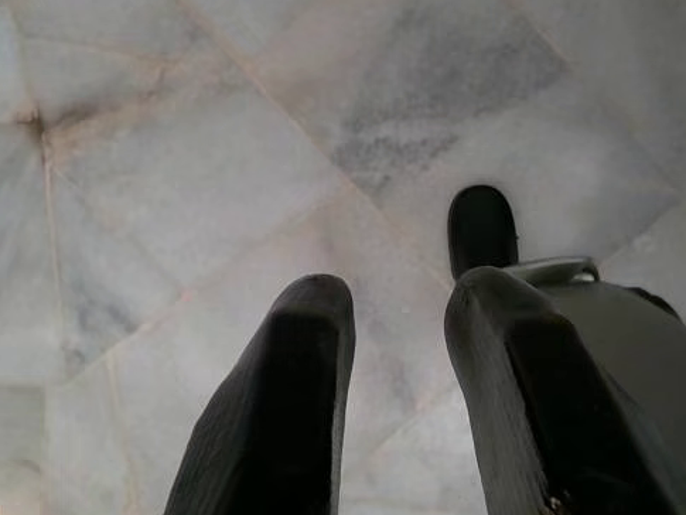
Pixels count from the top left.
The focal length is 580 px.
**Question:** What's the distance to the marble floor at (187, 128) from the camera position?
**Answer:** ~0.670 metres.

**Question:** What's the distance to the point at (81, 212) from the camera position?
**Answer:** ~0.702 metres.

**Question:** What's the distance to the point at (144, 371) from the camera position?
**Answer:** ~0.715 metres.

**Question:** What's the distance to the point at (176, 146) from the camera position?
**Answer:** ~0.675 metres.

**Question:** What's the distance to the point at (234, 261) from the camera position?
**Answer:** ~0.682 metres.

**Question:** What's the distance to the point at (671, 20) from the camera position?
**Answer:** ~0.591 metres.

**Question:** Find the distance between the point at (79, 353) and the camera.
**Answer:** ~0.724 metres.

